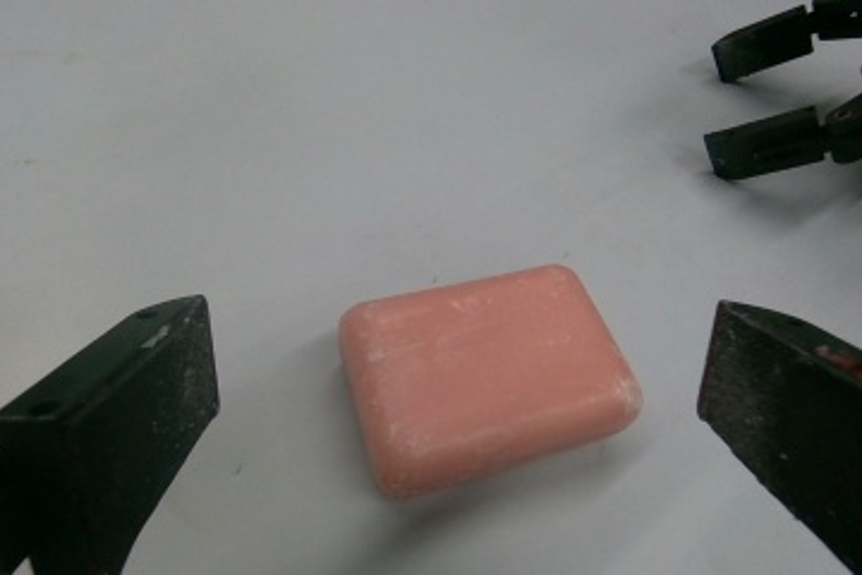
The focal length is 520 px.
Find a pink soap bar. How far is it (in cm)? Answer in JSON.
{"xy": [492, 377], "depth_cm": 13.9}
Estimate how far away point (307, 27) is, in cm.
27.1
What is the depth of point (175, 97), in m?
0.232
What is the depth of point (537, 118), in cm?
24.7
